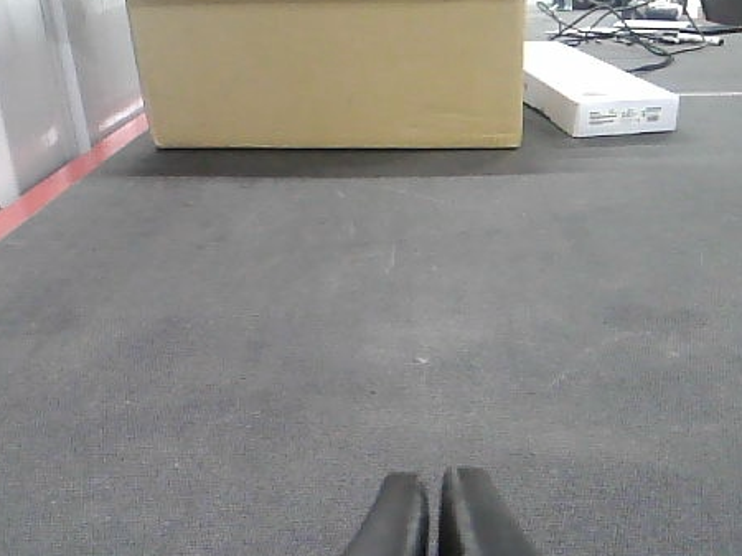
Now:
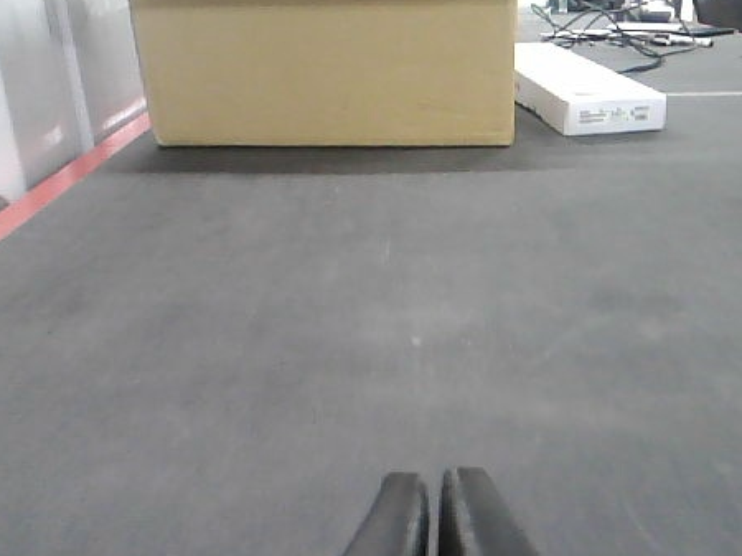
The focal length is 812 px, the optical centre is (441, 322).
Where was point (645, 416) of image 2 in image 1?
[669, 446]
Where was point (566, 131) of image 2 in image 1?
[576, 132]
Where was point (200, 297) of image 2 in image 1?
[196, 311]
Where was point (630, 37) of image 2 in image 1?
[638, 35]
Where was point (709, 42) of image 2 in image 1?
[719, 40]
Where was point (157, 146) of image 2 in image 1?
[155, 147]
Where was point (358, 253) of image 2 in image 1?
[362, 263]
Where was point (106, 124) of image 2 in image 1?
[103, 125]
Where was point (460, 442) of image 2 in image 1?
hidden
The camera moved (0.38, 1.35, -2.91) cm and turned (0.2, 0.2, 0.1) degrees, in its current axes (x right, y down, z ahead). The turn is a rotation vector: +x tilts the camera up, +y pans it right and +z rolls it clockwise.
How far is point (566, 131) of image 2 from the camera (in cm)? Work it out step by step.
In image 1: (576, 132)
Lens distortion: small
Corrected for the turn = (576, 132) rotated by (-0.2, -0.2, -0.1) degrees = (573, 135)
Parallax in x = 573 − 566 = 7 px, too small to triangulate
Depth ≈ 106.6 cm
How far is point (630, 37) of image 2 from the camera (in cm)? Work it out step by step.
In image 1: (638, 35)
Lens distortion: small
Corrected for the turn = (638, 35) rotated by (-0.2, -0.2, -0.1) degrees = (634, 38)
Parallax in x = 634 − 630 = 4 px, too small to triangulate
Depth ≈ 200.3 cm
